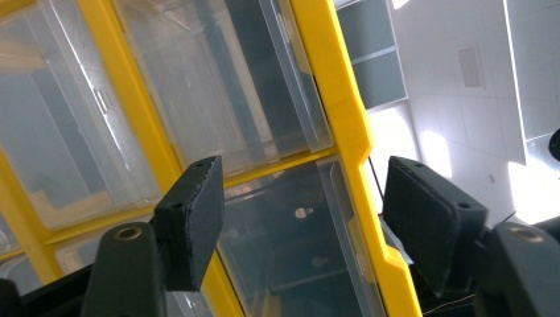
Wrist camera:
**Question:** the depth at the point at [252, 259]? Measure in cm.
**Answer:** 16.7 cm.

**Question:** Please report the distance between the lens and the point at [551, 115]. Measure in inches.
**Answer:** 64.2 in.

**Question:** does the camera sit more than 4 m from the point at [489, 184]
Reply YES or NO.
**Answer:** NO.

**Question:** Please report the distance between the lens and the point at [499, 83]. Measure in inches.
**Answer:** 72.6 in.

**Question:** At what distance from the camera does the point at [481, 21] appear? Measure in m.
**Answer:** 1.773 m.

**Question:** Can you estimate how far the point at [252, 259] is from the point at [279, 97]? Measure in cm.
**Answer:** 9.4 cm.

